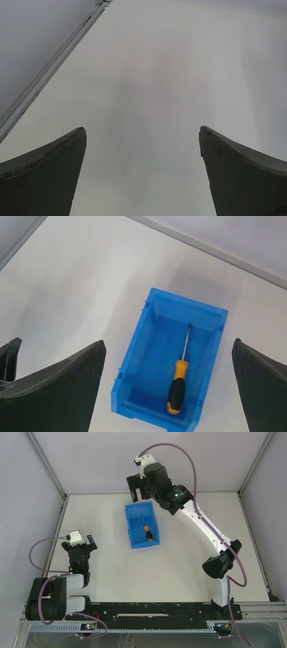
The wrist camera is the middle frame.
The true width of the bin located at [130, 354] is 15 cm.
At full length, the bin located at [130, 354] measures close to 24 cm.
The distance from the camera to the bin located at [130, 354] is 39 cm.
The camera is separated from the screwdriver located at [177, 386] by 44 cm.
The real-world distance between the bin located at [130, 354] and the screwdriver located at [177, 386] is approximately 12 cm.
